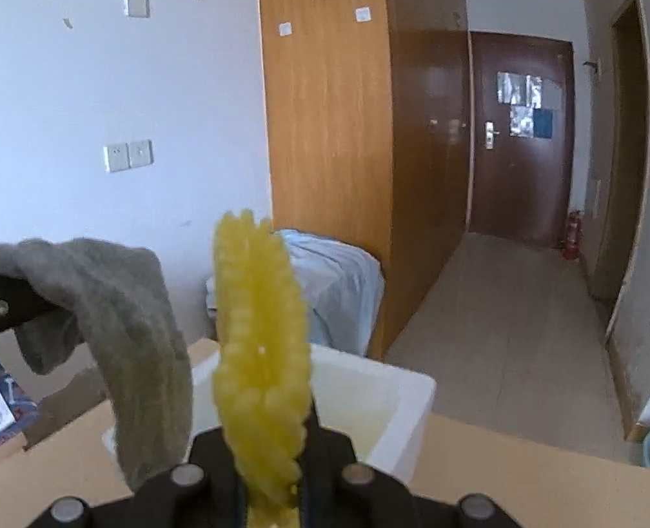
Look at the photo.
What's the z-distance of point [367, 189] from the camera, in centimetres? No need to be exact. 161 centimetres
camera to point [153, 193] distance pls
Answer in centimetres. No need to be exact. 123 centimetres
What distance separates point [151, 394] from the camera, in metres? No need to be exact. 0.12 metres
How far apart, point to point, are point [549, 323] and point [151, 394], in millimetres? 2539 millimetres
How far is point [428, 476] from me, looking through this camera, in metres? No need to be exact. 0.37 metres
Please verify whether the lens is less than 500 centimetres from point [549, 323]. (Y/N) Y
